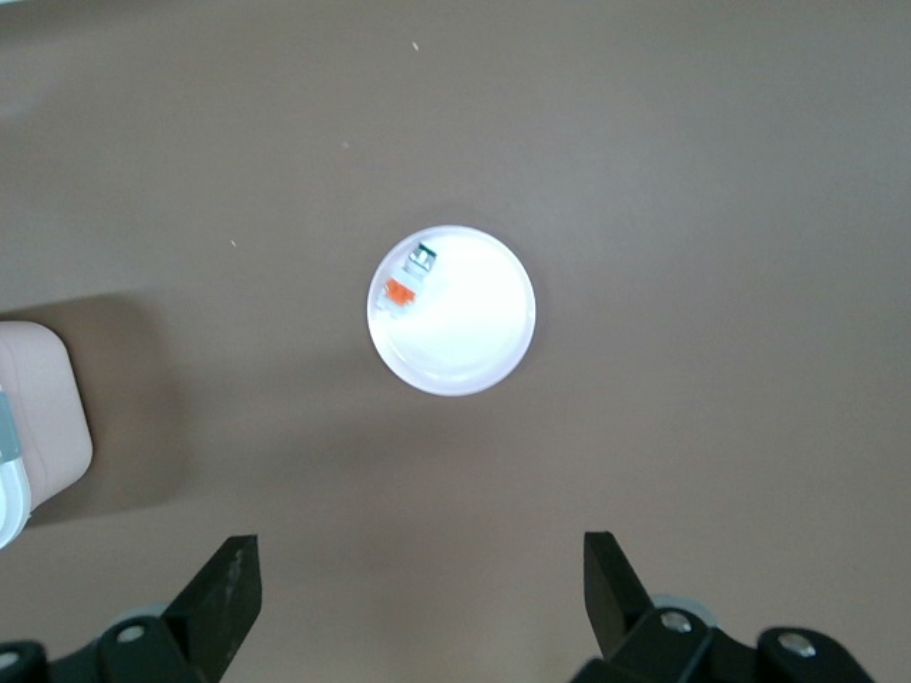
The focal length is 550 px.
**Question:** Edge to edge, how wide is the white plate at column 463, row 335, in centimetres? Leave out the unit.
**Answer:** 18.2

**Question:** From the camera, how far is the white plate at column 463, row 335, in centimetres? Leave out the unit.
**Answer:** 62.1

